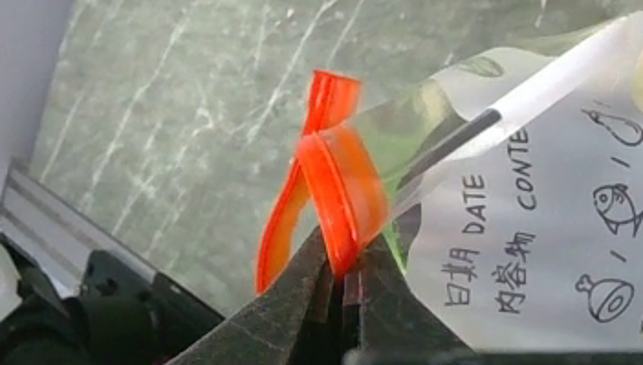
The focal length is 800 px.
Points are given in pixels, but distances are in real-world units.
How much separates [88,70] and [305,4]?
10.96 inches

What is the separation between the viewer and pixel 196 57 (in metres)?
0.609

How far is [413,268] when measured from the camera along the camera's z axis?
148mm

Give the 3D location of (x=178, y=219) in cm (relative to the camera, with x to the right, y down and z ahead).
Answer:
(-10.5, 2.7, 60.4)

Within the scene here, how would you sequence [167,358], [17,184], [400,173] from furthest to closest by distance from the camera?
[17,184] > [167,358] > [400,173]

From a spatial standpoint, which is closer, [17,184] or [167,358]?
[167,358]

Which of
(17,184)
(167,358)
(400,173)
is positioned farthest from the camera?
(17,184)

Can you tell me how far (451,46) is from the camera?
0.438 metres

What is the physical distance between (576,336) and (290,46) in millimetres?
407

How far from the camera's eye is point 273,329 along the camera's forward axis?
0.326 ft

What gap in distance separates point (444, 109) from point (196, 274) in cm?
44.3

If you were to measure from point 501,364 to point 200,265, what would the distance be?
55.4 centimetres

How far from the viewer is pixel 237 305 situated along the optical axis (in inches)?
21.46

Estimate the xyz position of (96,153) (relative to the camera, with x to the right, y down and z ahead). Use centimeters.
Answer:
(-19.3, -2.6, 70.0)

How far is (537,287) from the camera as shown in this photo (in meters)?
0.152

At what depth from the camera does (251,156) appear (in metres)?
0.551

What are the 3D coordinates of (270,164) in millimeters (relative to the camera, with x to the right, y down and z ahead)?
(-33, -13, 537)

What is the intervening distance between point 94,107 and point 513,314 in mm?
612

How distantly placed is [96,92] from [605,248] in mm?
621

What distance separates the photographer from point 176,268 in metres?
0.598

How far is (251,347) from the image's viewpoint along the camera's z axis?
0.093 metres
